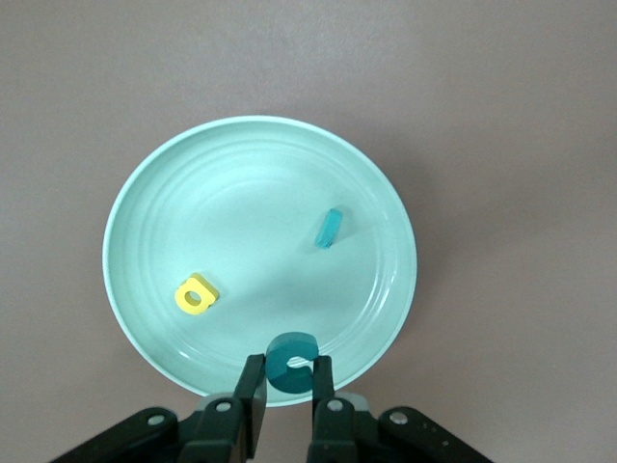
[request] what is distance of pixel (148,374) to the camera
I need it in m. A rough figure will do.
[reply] around 0.28 m
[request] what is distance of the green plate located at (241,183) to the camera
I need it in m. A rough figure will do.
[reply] around 0.24 m
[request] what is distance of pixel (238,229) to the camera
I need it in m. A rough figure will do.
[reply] around 0.25 m
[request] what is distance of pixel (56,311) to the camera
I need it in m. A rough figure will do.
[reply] around 0.27 m
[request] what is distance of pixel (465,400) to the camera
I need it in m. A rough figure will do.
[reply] around 0.30 m
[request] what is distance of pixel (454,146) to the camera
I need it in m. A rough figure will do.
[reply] around 0.25 m
